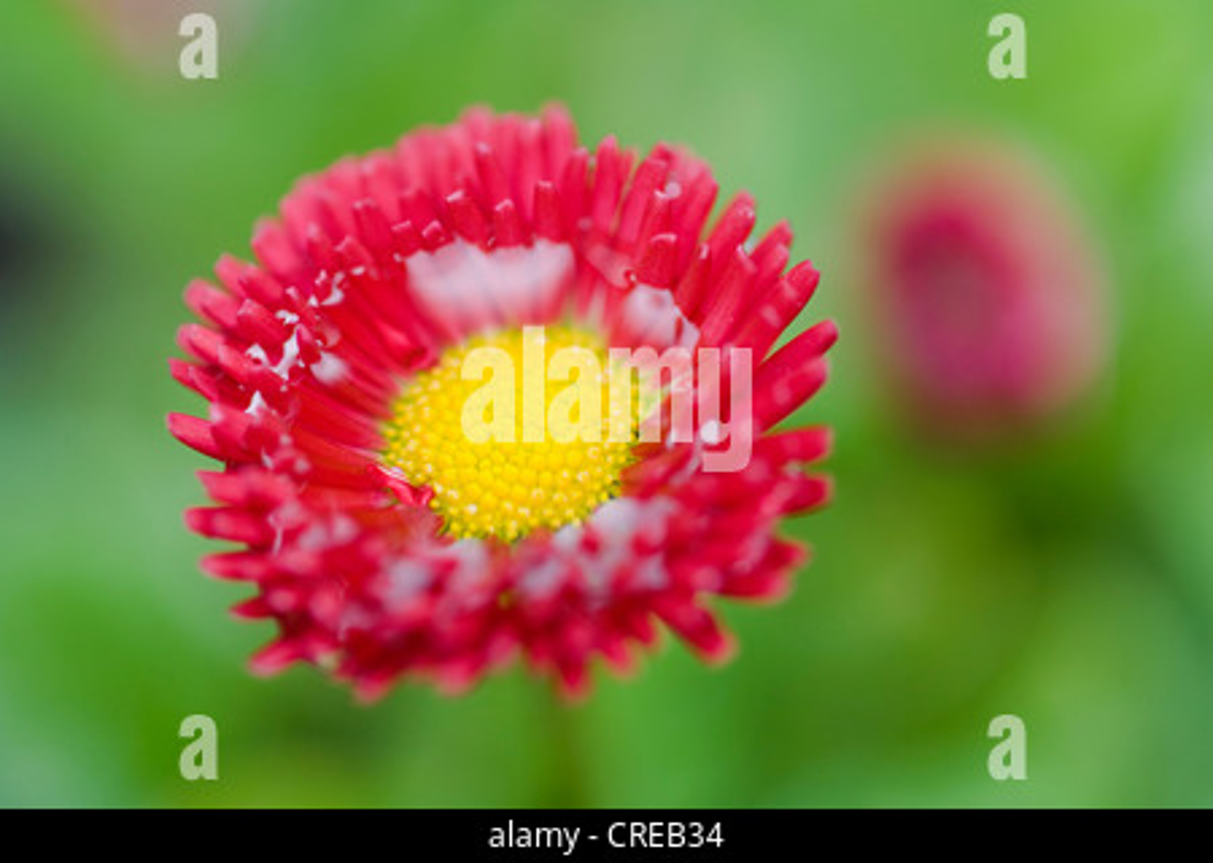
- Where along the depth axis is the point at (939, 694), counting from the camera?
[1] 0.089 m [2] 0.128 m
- [2]
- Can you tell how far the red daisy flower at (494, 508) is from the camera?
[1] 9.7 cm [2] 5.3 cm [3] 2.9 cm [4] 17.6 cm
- [1]
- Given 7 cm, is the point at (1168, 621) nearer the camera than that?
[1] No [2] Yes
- [1]
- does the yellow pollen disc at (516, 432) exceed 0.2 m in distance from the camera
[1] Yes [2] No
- [2]
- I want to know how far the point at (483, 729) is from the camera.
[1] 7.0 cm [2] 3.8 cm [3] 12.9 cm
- [3]
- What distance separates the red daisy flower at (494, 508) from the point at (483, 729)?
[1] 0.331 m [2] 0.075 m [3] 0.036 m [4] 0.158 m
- [3]
